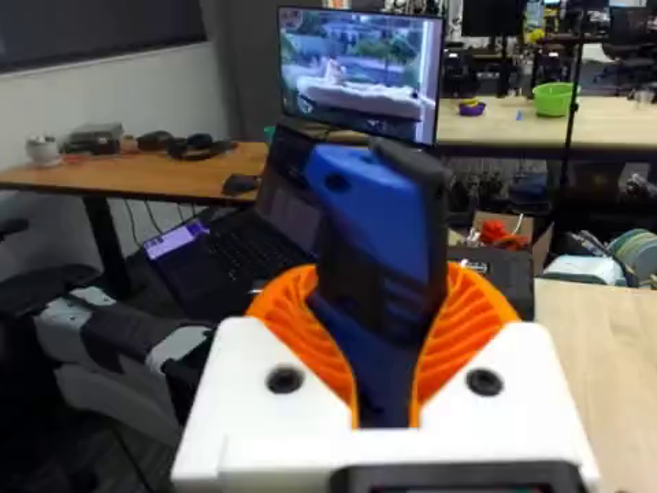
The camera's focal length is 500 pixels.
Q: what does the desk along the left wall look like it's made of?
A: wood, or a wood-look top
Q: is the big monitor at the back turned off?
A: no, it's on and showing a picture.
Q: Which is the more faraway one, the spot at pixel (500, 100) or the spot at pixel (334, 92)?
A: The spot at pixel (500, 100) sits farther back.
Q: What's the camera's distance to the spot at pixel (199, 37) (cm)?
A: It's about 320 centimeters away.
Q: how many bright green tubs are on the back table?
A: just one
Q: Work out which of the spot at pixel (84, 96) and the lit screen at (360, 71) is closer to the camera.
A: The lit screen at (360, 71) is closer to the camera.
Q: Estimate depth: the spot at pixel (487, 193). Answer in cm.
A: Close to 297 centimeters.
